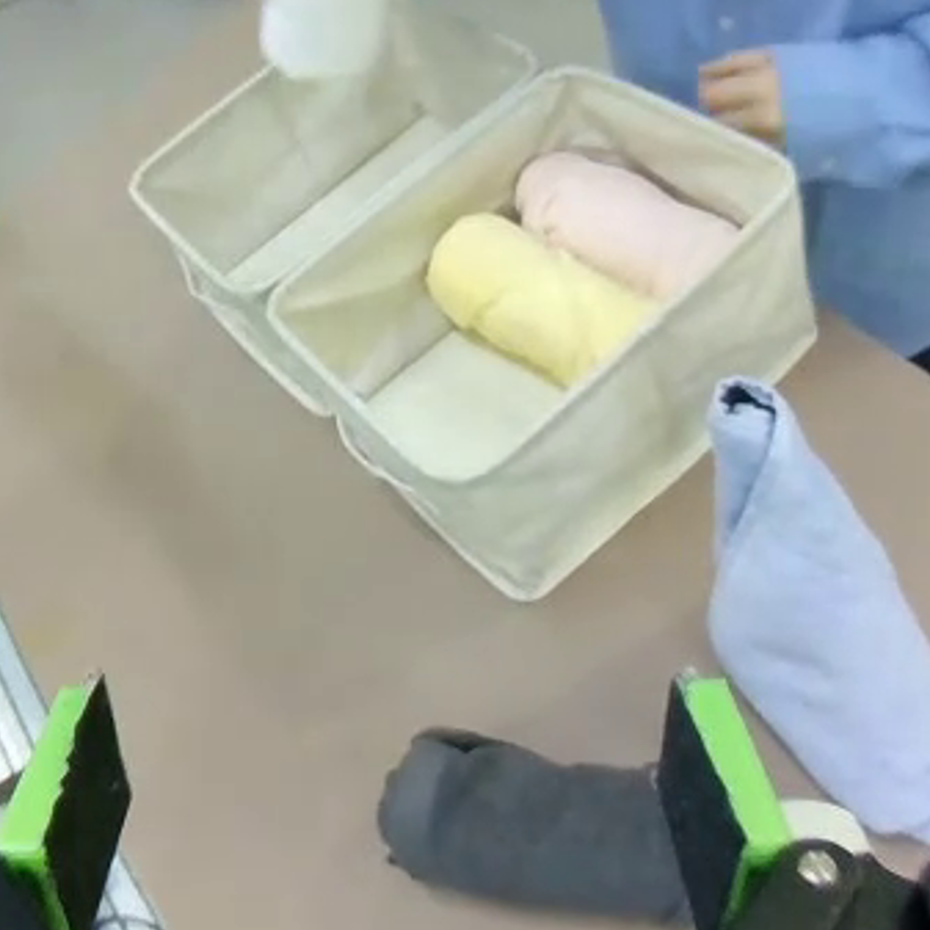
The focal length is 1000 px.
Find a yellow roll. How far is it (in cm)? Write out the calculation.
Position in the image: (522, 296)
Edge pixels: (503, 353), (560, 252)
Span in the image = √((560 - 503)² + (353 - 252)²) = 116 px
True span ≈ 8.0 cm
Distance = focal length · true span / span in the image = 1000 · 8.0 / 116 = 69.0 cm
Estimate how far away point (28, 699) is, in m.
0.89
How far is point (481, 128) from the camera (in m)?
0.66
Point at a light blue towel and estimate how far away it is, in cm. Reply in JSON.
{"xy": [818, 636], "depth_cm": 43.1}
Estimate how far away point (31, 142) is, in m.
2.98
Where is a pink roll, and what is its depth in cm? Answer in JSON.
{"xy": [608, 216], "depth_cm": 64.1}
